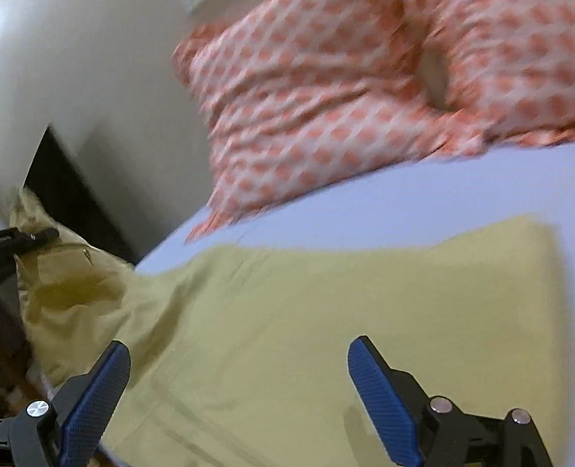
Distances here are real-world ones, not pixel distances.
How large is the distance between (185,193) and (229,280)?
2.069 ft

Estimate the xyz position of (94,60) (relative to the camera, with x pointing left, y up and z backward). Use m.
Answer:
(0.559, 0.550, -0.719)

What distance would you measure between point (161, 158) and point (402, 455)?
3.001 ft

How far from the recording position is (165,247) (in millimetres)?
634

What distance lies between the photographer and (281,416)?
16.1cm

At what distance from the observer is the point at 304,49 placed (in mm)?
447

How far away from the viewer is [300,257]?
0.284m

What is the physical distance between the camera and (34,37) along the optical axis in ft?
2.389

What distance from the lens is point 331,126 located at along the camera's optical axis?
0.441m

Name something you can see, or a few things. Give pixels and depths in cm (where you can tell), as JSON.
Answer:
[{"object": "cream wall", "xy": [62, 28], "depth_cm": 67.7}, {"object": "khaki pants", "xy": [291, 334], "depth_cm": 22.2}, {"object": "lilac bed sheet", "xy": [495, 191], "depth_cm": 25.0}, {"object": "raised cloth", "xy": [62, 283]}, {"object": "dark panel", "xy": [72, 191], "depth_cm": 84.3}]

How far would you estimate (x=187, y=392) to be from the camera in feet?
0.694

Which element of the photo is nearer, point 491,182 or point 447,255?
point 447,255

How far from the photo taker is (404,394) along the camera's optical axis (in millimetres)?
79

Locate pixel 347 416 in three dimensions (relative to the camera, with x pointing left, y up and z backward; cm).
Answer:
(-3.5, -9.5, -14.4)

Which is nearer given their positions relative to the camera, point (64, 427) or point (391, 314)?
point (64, 427)

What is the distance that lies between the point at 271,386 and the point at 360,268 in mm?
114

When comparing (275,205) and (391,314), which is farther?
(275,205)

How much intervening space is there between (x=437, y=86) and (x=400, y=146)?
0.192 metres
